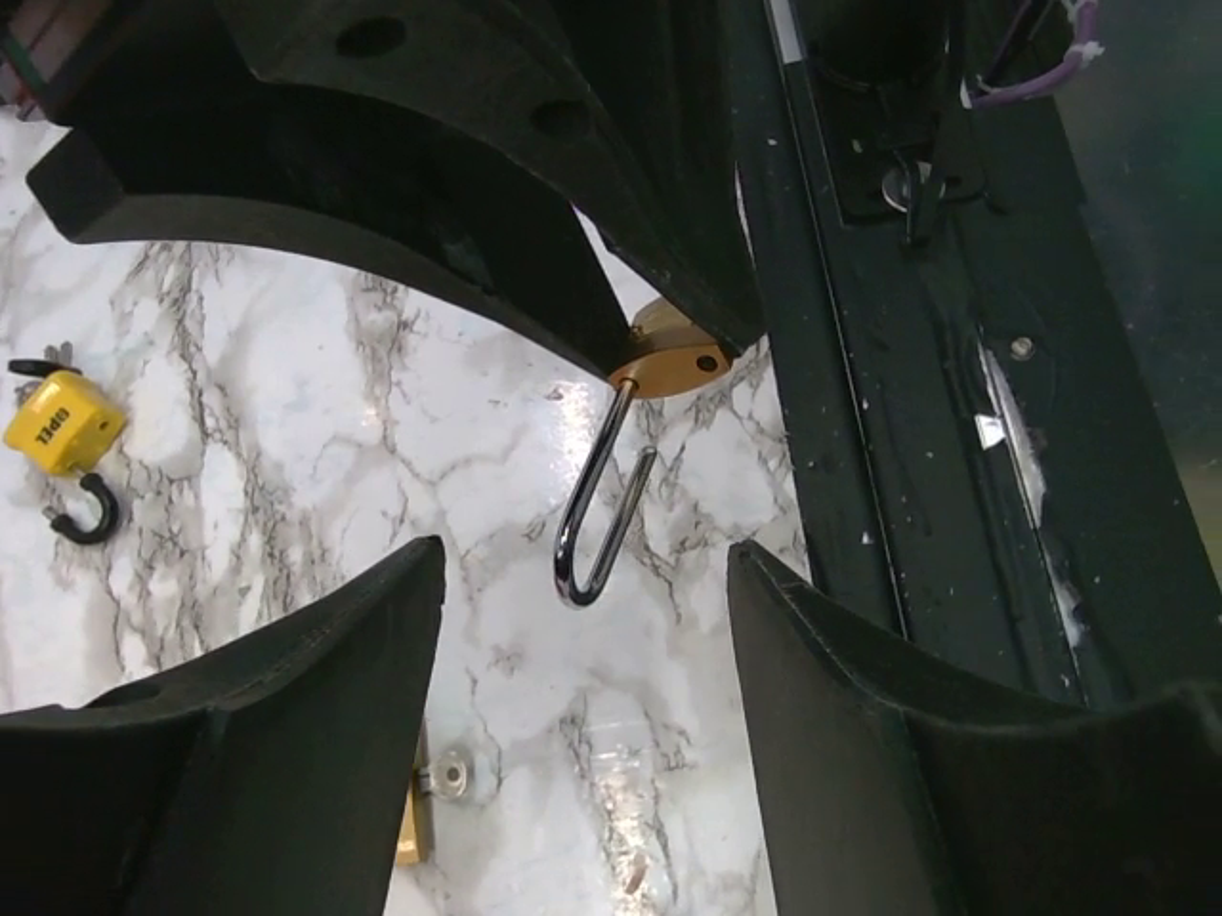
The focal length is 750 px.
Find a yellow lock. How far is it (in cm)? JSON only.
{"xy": [65, 424], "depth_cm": 38.6}
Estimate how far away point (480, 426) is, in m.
0.377
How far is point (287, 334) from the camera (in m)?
0.412
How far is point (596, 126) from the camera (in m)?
0.106
